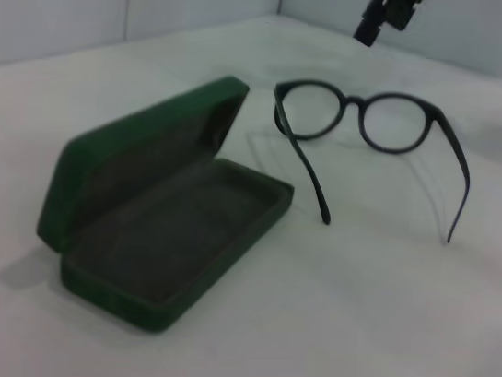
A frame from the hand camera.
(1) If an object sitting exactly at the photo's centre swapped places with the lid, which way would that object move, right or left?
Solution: Left.
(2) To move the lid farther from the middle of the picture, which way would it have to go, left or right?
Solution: Left.
